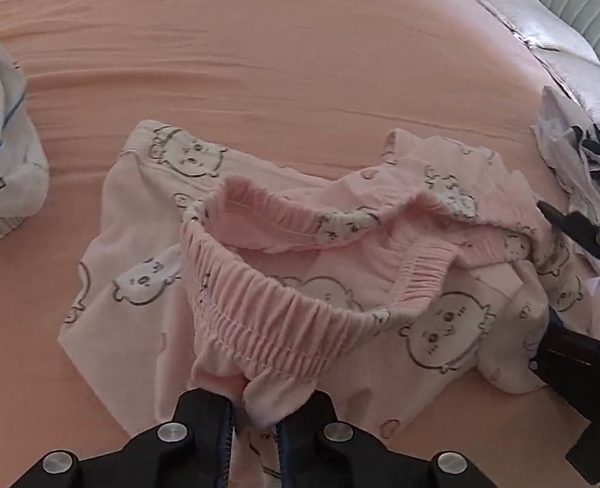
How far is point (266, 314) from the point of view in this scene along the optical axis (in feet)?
0.272

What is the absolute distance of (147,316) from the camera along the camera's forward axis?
137 millimetres

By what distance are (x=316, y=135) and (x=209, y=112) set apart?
0.226 ft

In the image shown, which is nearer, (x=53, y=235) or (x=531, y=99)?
(x=53, y=235)

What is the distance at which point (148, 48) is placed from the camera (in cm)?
23.1

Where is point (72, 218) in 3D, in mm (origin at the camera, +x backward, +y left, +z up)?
(-154, 106, 13)

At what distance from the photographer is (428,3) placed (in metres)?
0.501

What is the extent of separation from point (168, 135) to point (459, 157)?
6.05 inches

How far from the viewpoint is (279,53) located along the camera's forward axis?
10.73 inches

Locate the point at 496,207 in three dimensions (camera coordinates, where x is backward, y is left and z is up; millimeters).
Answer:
(-163, -95, 18)

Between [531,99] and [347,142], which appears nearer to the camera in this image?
[347,142]

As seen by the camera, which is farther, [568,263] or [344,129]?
[344,129]

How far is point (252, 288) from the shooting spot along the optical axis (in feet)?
0.272

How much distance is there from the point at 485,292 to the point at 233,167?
0.133m

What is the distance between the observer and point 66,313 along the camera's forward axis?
0.134 meters

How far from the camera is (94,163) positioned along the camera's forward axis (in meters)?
0.171

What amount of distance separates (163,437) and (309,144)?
0.193 metres

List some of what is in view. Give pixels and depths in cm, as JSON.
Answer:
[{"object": "pink sheet", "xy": [258, 28], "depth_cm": 28.5}]
